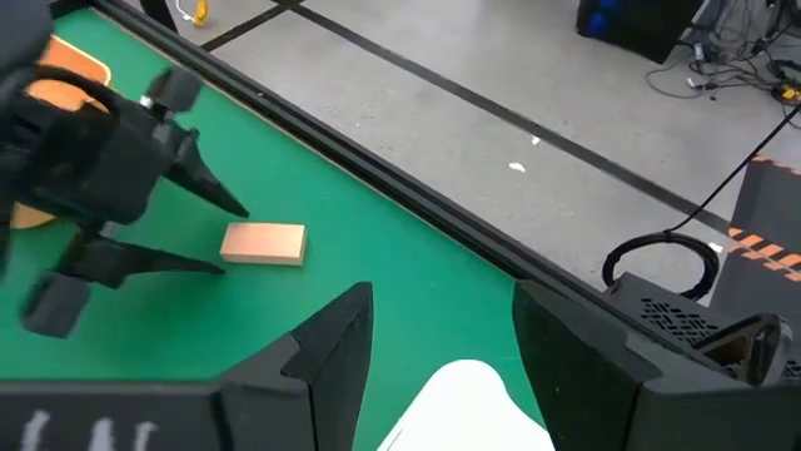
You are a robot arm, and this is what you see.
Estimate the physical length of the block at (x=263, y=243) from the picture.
6.4 cm

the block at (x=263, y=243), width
3.2 cm

